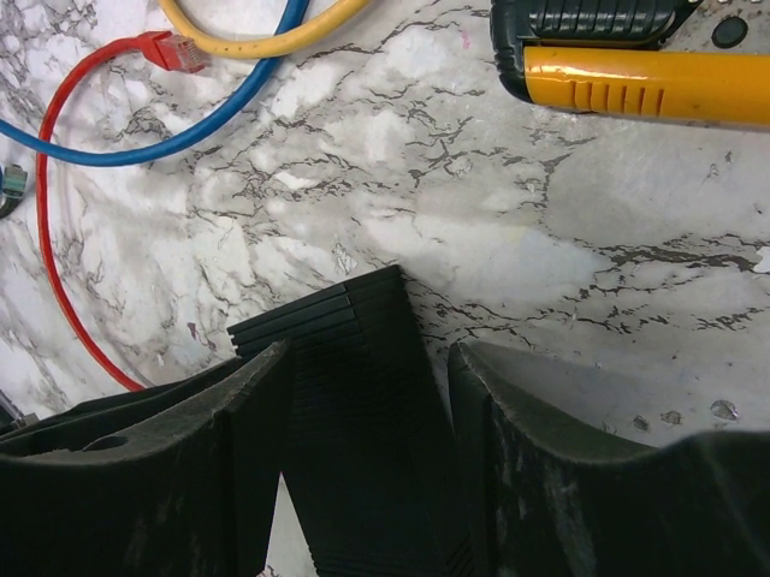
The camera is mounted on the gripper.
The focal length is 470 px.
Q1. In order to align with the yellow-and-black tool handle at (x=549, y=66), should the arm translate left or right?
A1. Right

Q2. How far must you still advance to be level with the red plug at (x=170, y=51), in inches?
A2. About 4.5 in

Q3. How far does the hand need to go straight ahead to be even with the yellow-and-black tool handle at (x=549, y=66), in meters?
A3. About 0.023 m

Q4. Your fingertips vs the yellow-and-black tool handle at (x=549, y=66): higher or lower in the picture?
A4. Lower

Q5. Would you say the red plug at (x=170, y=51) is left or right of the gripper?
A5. Left

